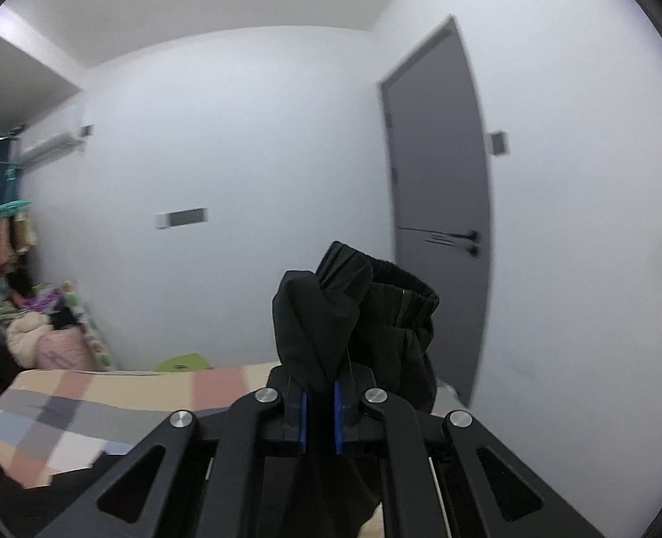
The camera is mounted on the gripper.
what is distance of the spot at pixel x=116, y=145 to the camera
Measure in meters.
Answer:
1.298
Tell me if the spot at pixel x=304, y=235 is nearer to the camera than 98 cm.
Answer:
Nope
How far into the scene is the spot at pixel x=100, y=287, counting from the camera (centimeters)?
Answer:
143.4
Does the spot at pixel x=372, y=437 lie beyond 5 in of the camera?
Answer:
Nope
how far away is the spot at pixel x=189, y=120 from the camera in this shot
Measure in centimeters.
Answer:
141.4
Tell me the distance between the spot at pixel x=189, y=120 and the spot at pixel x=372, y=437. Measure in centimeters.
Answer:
191.3
